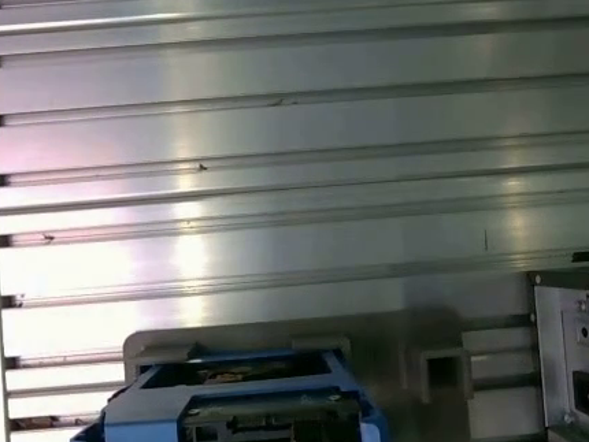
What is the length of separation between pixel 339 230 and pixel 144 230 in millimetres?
128

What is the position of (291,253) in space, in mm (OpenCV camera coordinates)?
(-2, 22, 359)

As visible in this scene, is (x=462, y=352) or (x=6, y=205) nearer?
(x=462, y=352)

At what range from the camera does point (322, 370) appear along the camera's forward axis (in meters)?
0.281

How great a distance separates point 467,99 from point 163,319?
251mm

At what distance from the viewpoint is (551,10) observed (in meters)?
0.378

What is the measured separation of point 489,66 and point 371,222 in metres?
0.134

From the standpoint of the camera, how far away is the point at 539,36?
1.236 feet

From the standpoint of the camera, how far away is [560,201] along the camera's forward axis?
0.369 meters

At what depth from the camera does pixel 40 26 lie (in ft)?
1.195

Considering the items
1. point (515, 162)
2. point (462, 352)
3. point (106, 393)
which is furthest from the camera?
point (515, 162)

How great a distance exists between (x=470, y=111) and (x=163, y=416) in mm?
282

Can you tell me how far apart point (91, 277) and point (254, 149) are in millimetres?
136

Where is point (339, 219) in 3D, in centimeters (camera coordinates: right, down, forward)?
(2.9, -0.1, 36.2)

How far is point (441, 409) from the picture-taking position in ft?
1.147

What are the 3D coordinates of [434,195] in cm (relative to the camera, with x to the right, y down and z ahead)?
(9.4, -1.7, 36.6)

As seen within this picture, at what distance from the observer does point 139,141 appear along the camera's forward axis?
0.361 m

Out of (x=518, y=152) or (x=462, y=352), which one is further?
(x=518, y=152)

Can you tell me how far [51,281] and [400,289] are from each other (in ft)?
0.754

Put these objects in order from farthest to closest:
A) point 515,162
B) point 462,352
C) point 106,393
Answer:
point 515,162 → point 106,393 → point 462,352

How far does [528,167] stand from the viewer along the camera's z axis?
0.370 metres

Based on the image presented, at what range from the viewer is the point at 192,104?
0.365m

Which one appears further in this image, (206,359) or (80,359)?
(80,359)
